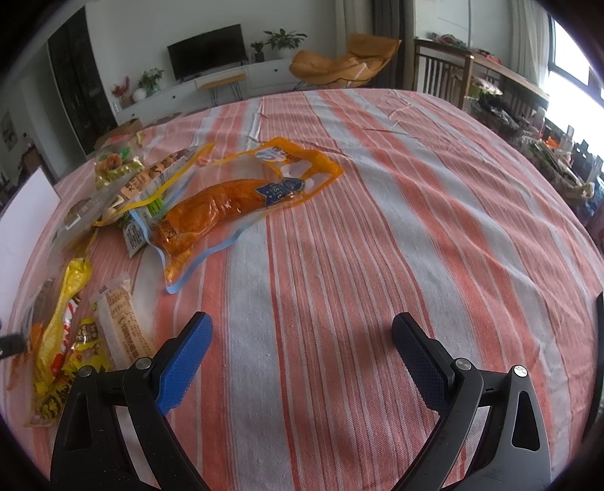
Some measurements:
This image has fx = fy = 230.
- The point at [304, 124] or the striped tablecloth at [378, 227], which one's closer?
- Pretty sure it's the striped tablecloth at [378, 227].
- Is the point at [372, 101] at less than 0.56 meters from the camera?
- Yes
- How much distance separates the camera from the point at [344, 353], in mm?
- Somewhere near 108 millimeters.
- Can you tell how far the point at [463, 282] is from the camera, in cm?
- I'd estimate 12.1 centimeters.
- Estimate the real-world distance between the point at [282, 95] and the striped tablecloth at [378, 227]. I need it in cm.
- Best guess: 38.9 centimeters.
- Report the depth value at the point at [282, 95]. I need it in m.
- Somewhere near 0.395 meters.
